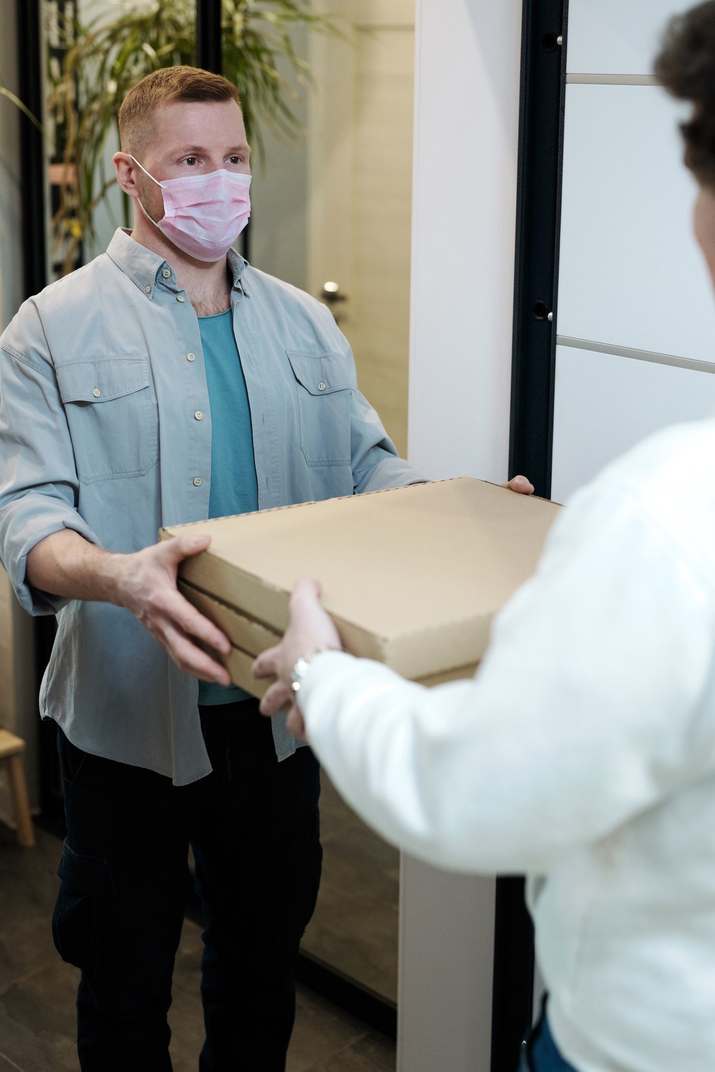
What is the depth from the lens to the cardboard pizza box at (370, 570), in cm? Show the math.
Opposite edges: (179, 578), (559, 512)
Physical size parallel to the image plane: about 37.7 cm
Size in the image = sqrt((559 - 179)^2 + (578 - 512)^2) = 386 px
Focal length: about 1100 px
Distance = focal length * physical size / size in the image = 1100 * 37.7 / 386 = 107.4 cm
